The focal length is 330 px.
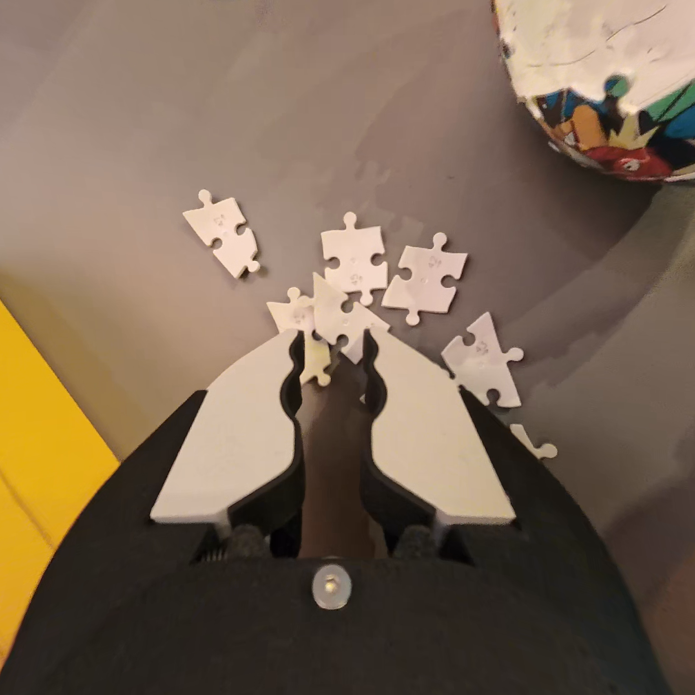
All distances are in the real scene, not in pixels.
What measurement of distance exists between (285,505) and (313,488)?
0.290ft

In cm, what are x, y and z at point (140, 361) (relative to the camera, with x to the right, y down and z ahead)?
(-10.5, 0.8, 16.2)

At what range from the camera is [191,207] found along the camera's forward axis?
0.160m

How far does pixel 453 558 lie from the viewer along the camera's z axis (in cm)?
6.1

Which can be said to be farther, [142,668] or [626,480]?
[626,480]

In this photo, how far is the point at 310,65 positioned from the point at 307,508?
8.06 inches

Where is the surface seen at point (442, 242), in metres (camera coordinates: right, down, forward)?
(0.040, -0.045, 0.145)

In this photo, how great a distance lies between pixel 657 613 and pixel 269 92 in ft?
0.927

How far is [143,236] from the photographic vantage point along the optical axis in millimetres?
162

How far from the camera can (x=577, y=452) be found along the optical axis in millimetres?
142

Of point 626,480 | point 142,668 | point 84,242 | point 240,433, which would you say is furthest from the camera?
point 84,242

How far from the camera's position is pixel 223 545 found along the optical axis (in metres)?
0.062

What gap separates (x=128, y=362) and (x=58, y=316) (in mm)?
47

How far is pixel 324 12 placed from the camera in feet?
0.503

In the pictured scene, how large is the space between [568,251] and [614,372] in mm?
53

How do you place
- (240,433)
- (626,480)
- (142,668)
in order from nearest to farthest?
(142,668) → (240,433) → (626,480)

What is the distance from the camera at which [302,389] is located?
0.153 meters

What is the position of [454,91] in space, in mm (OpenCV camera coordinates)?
(45, -110, 148)

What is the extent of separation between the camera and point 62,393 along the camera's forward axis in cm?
16.0

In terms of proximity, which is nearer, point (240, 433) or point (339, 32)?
point (240, 433)

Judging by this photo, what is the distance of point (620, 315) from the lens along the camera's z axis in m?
0.140

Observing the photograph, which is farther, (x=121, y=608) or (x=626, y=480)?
(x=626, y=480)

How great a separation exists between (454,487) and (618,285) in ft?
0.416
